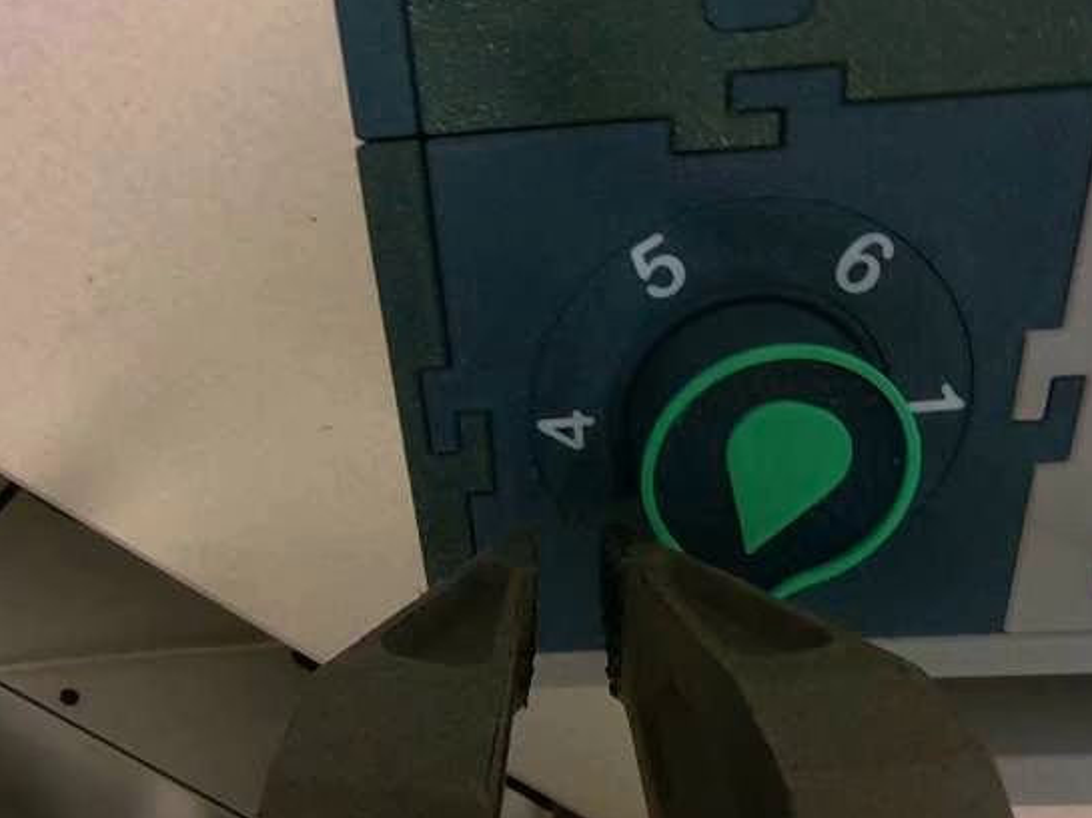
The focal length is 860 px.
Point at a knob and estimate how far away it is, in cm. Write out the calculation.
Pixel: (780, 472)
Edges: (722, 309), (822, 582)
Apparent size = √((822 - 722)² + (582 - 309)²) = 291 px
Real size ≈ 4.6 cm
Distance from the camera = focal length × real size / apparent size = 860 × 4.6 / 291 = 13.6 cm
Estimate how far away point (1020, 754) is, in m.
0.177
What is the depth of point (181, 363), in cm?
24.6
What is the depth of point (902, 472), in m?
0.128
